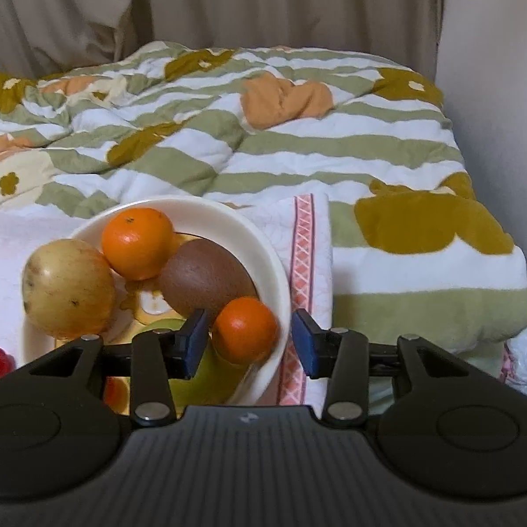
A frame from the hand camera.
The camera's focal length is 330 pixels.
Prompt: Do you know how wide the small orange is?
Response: 3.7 centimetres

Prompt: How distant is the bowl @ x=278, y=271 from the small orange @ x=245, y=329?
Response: 4.9 centimetres

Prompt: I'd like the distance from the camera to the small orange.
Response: 16.8 centimetres

